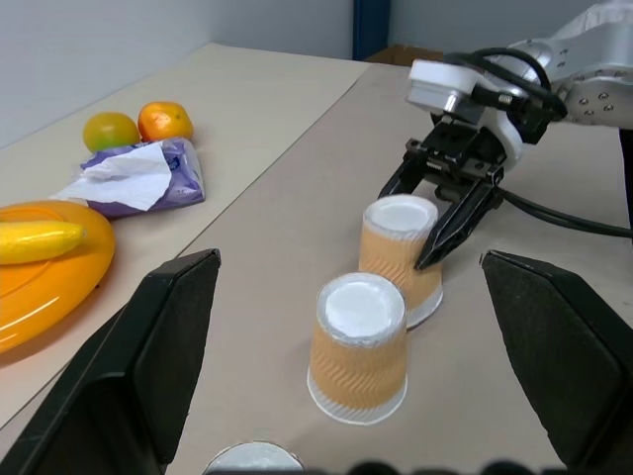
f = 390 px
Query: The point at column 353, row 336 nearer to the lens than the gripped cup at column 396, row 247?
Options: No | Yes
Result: Yes
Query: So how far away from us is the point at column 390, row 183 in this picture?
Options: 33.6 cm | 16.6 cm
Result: 33.6 cm
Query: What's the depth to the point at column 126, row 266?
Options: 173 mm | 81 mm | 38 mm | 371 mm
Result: 371 mm
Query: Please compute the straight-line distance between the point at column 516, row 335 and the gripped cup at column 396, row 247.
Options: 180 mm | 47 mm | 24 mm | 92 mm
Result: 180 mm
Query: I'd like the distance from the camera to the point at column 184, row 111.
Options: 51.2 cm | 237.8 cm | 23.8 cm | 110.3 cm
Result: 51.2 cm
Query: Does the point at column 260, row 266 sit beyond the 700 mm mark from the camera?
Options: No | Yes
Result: No
